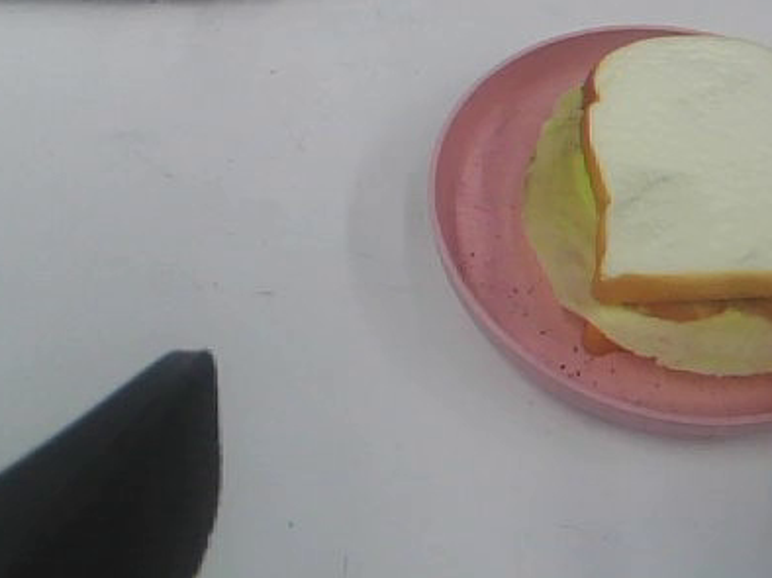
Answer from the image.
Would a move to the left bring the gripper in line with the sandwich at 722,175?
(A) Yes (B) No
(B) No
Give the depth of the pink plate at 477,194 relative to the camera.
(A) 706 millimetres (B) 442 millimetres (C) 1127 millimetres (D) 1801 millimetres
(B) 442 millimetres
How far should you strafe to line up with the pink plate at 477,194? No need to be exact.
left by 6 millimetres
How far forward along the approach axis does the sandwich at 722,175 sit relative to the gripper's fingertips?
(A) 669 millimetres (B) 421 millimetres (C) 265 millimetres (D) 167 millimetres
(C) 265 millimetres
